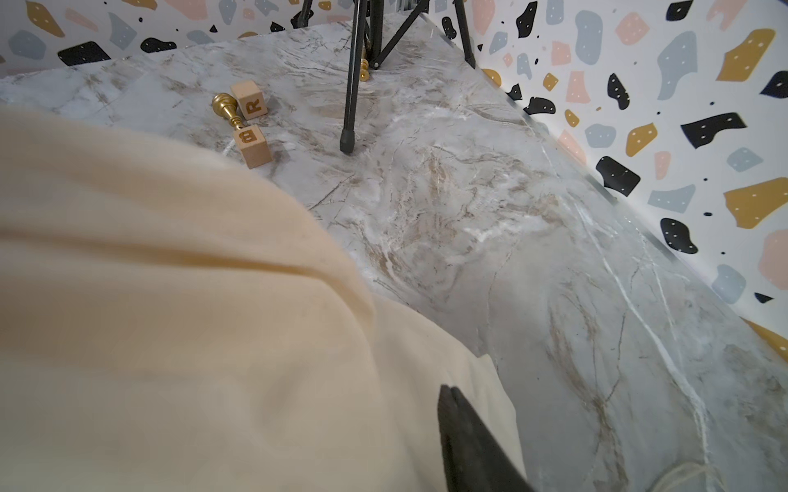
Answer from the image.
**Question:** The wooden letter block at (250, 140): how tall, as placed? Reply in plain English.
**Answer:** The wooden letter block at (250, 140) stands 2.9 centimetres high.

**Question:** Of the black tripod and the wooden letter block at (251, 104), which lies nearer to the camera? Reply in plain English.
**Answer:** Between the black tripod and the wooden letter block at (251, 104), the one more in the foreground is the wooden letter block.

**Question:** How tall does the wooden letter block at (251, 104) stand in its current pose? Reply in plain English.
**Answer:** In this pose, the height of the wooden letter block at (251, 104) is 2.9 centimetres.

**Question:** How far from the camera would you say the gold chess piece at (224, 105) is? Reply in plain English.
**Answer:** From the viewpoint of this photo, the gold chess piece at (224, 105) is 34.5 centimetres away.

